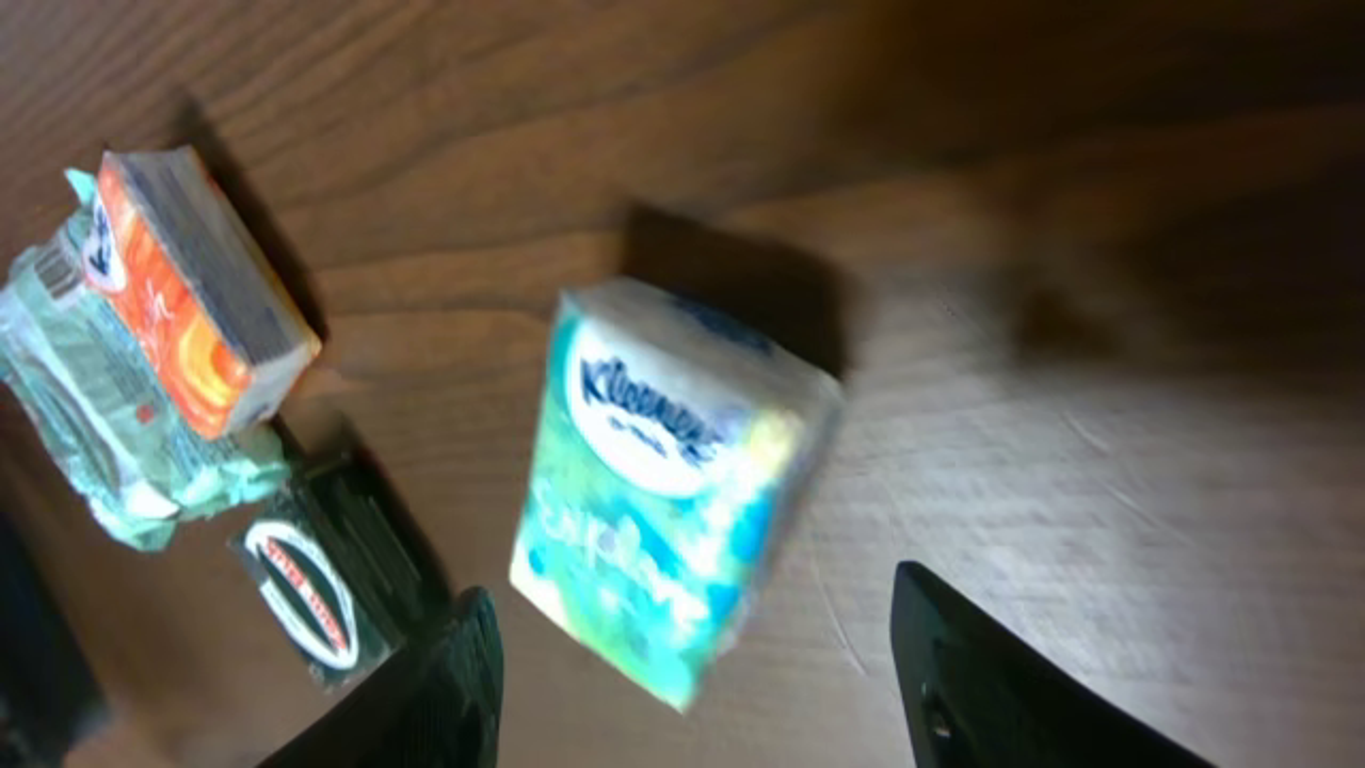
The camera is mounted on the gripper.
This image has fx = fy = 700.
How long does the pack at x=672, y=513 measure from end to end in m?
Roughly 0.074 metres
What distance is the pack at x=672, y=513 from the camera at in m?
Roughly 0.120 metres
Would you mind estimating how wide the pack at x=672, y=513 is in m?
Roughly 0.050 metres
